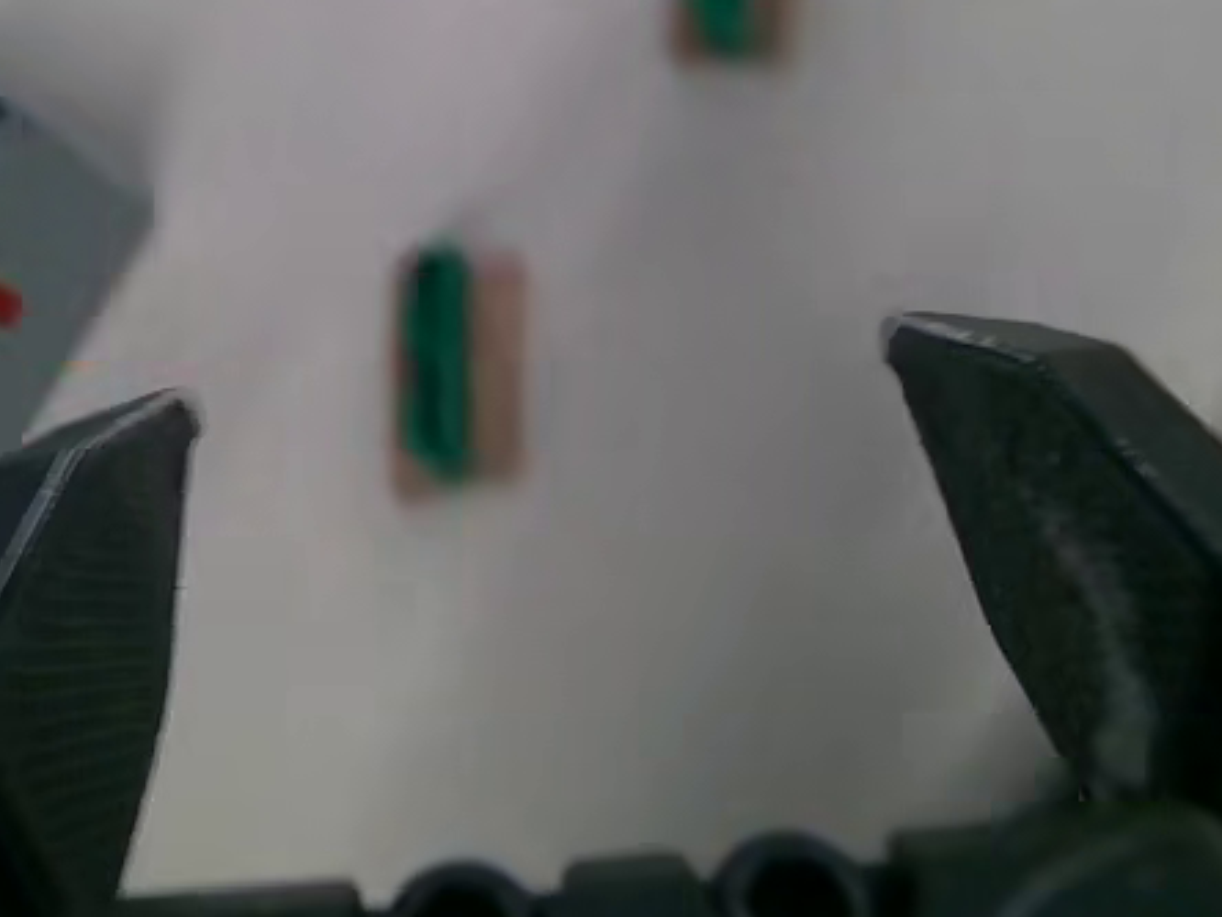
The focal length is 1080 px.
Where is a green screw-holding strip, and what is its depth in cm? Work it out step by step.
Pixel: (441, 276)
Opposite edges: (437, 246), (437, 475)
Size in pixels = 475 − 246 = 229 px
Physical size ≈ 4.6 cm
Distance = focal length × physical size ÷ size in pixels = 1080 × 4.6 ÷ 229 = 21.7 cm
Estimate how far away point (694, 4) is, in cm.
23.6
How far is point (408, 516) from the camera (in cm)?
21.1
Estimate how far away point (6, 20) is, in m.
0.290
